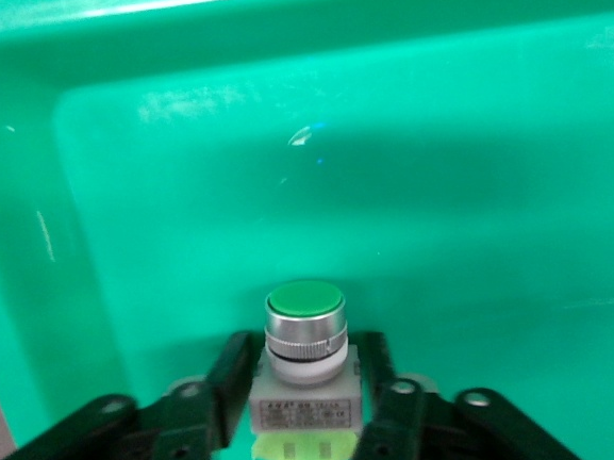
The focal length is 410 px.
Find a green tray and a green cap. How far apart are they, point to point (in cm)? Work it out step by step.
Green tray: pixel (433, 135), depth ≈ 13.7 cm
Green cap: pixel (303, 298), depth ≈ 13.9 cm
Difference in the image plane ≈ 6.9 cm
Depth difference = 13.9 − 13.7 = 0.2 cm
Straight-line distance = √(difference in the image plane² + depth difference²) = √(6.9² + 0.2²) = 6.9 cm
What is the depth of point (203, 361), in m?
0.159
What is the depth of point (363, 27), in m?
0.119
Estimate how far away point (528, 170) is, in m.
0.140
